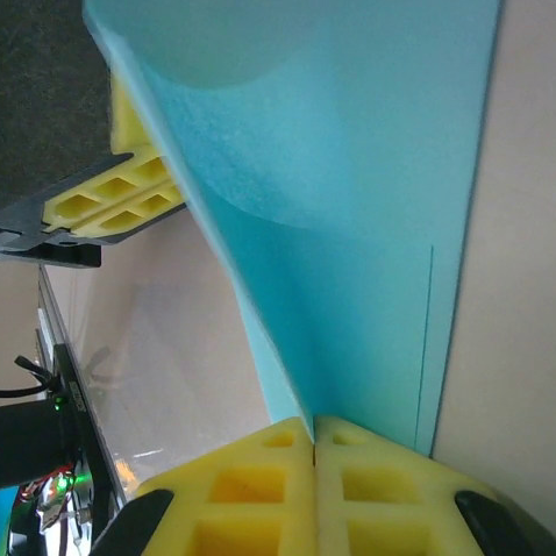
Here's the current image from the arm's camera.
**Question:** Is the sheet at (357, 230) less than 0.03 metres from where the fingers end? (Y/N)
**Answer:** N

